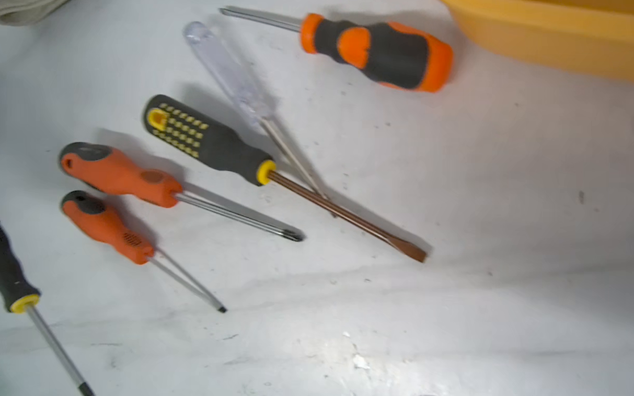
<question>Let me check the distance from the spot at pixel column 19, row 185 to the spot at pixel column 146, row 67. Report lengths in cm.</question>
<answer>20.0 cm</answer>
<question>I'd like the distance from the camera to the spot at pixel column 220, row 385. Report lengths in cm.</question>
<answer>23.3 cm</answer>
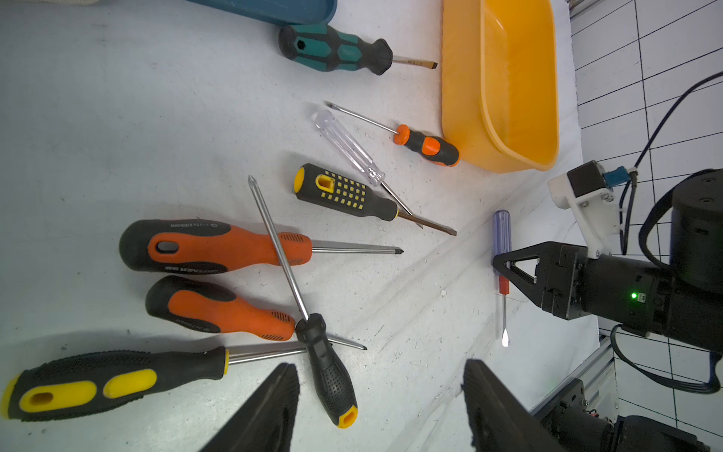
<question>Let me check the distance from the spot at pixel column 87, row 141 to the spot at pixel column 505, row 202. Report lengths in cm.</question>
<answer>41.7 cm</answer>
<question>I'd like the distance from the camera to the spot at pixel column 505, row 202. Report lengths in cm.</question>
<answer>37.0 cm</answer>
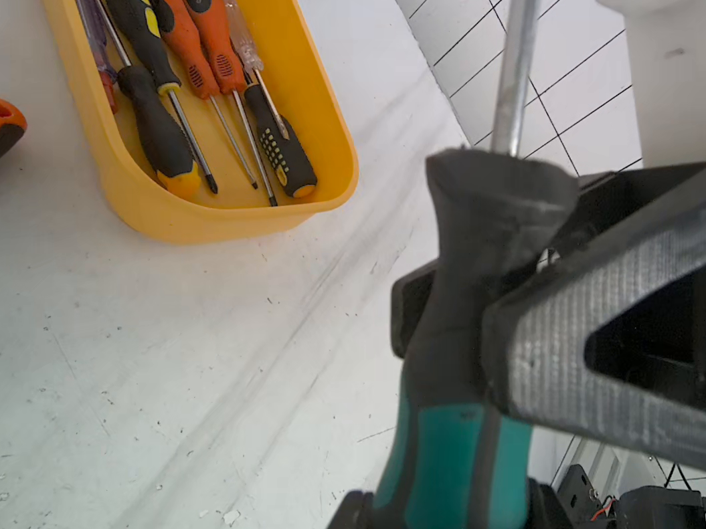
<question>Let me check the distance from the spot at pixel column 68, row 315 to the spot at pixel column 149, row 428. Report lengths in cm.</question>
<answer>7.1 cm</answer>
<question>I'd like the distance from the camera to the spot at pixel column 162, row 51. Report lengths in cm.</question>
<answer>33.5 cm</answer>
